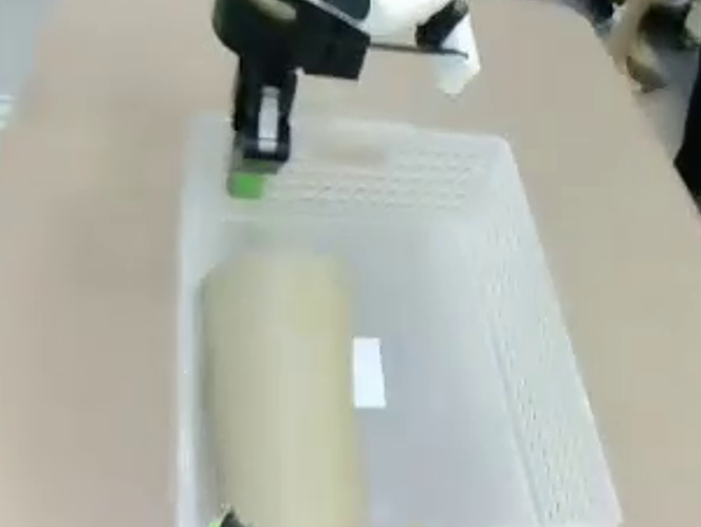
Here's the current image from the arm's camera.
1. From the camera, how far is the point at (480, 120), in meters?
0.74 m
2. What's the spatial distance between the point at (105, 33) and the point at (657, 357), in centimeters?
57 cm
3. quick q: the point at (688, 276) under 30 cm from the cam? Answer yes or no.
no
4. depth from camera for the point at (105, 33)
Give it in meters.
0.76 m
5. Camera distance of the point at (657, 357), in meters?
0.57 m
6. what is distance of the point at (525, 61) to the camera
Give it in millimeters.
833 mm
